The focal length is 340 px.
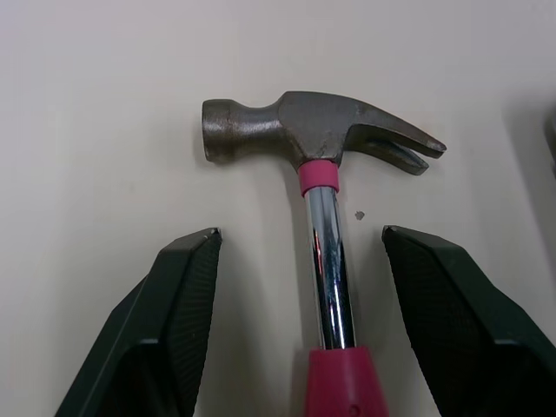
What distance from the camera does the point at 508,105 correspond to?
0.122 meters

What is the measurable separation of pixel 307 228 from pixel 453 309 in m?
0.046

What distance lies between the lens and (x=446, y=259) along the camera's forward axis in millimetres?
73

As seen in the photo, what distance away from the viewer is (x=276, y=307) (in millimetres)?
100

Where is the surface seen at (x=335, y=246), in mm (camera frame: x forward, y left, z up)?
(98, -17, -11)

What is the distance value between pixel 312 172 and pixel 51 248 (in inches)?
3.33

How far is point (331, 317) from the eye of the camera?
91mm

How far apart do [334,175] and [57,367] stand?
0.096m

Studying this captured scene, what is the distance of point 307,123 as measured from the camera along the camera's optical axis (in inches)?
4.19

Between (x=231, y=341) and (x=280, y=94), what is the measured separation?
0.280 ft

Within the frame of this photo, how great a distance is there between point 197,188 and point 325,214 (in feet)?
0.142

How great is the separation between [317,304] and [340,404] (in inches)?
1.01

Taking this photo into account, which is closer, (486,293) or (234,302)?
(486,293)

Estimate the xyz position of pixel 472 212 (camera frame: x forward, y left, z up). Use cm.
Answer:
(11.1, -6.4, -0.1)

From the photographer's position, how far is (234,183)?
11.4 cm

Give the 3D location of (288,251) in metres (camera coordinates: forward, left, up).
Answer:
(0.107, -0.003, -0.014)

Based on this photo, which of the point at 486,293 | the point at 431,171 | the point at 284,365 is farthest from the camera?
the point at 431,171

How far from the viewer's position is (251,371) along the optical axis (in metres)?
0.095

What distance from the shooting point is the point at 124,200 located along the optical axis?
0.111 meters

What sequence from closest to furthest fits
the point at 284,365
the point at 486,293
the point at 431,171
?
the point at 486,293
the point at 284,365
the point at 431,171

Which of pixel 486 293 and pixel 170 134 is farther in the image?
pixel 170 134

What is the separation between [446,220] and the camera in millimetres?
110
